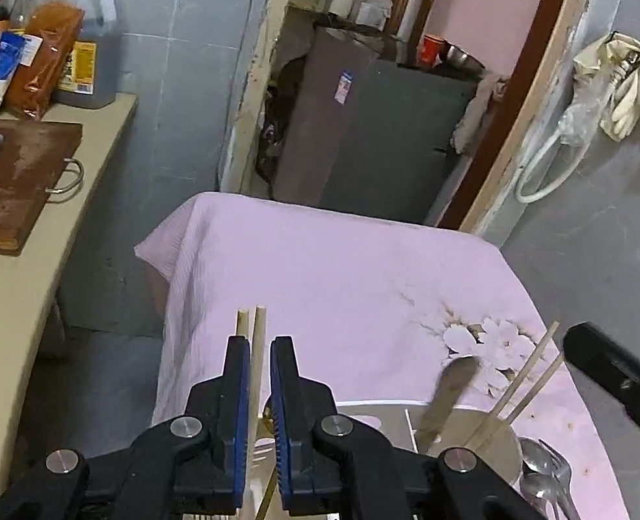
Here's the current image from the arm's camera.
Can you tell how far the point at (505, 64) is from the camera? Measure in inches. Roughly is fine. 46 inches
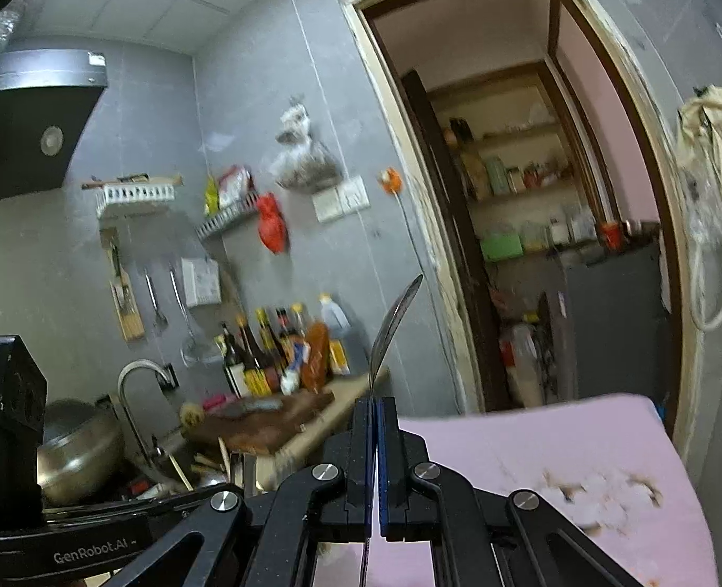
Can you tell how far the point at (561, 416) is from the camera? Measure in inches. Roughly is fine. 16 inches
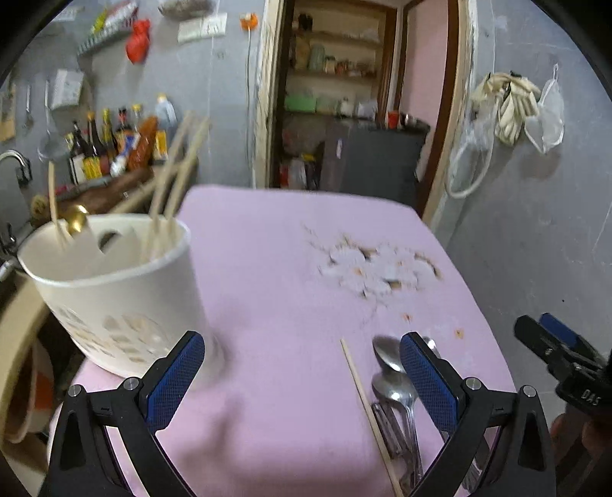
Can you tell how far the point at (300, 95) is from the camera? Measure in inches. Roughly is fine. 59 inches
